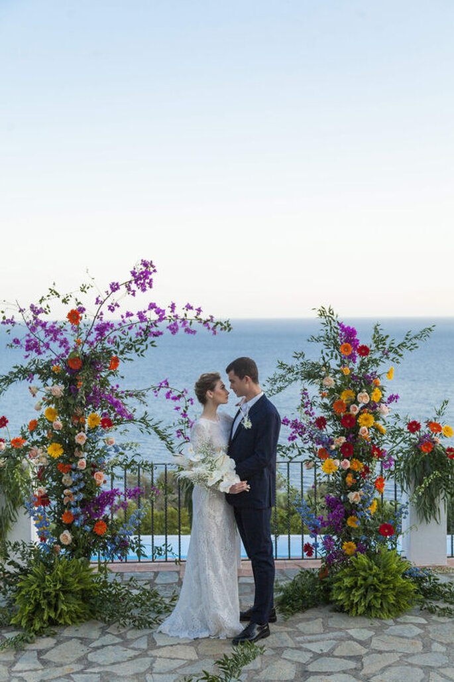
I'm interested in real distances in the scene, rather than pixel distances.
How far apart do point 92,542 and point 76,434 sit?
2.67 ft

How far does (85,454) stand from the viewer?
5.47 metres

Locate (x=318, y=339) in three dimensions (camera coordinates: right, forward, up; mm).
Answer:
(672, 5484, 12)

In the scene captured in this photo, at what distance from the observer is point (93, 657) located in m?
4.70

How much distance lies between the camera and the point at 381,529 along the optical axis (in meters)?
5.49

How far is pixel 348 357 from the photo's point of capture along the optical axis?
5.53 m

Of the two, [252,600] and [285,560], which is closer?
[252,600]

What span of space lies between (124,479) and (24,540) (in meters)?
0.95

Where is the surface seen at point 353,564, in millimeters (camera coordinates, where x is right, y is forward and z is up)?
(921, 5426, -1622)

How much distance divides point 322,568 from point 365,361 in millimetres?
1615

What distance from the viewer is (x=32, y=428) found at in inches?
214

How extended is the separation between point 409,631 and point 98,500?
2.35 m

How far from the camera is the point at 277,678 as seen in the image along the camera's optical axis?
4.39 metres

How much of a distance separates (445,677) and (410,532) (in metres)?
2.17

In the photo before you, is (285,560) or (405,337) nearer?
(405,337)

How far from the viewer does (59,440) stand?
5426mm

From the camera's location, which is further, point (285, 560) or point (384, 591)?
point (285, 560)

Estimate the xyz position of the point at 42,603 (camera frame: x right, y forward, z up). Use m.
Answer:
(-1.27, 5.11, -1.79)

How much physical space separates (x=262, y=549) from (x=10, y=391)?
76297 mm

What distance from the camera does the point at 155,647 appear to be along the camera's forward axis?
4828 mm

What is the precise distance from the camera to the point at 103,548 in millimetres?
5523
